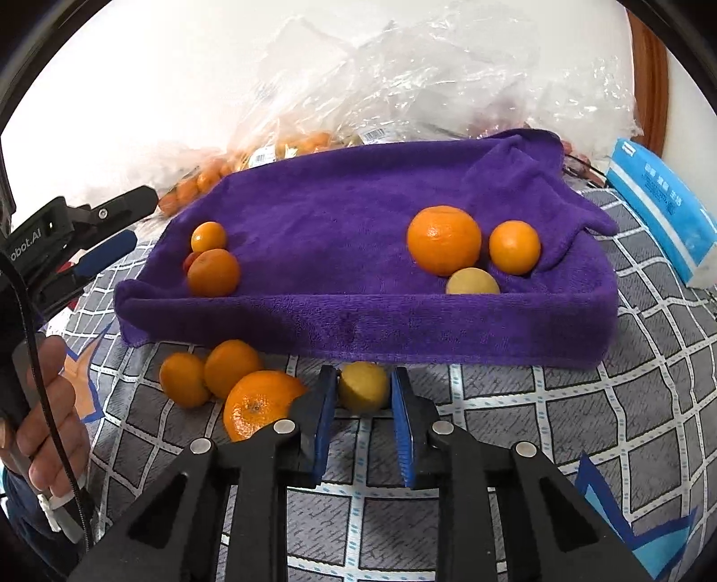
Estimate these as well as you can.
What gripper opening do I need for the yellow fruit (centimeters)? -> 2.1
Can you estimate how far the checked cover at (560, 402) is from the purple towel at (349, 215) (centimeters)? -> 20.1
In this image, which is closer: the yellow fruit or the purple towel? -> yellow fruit
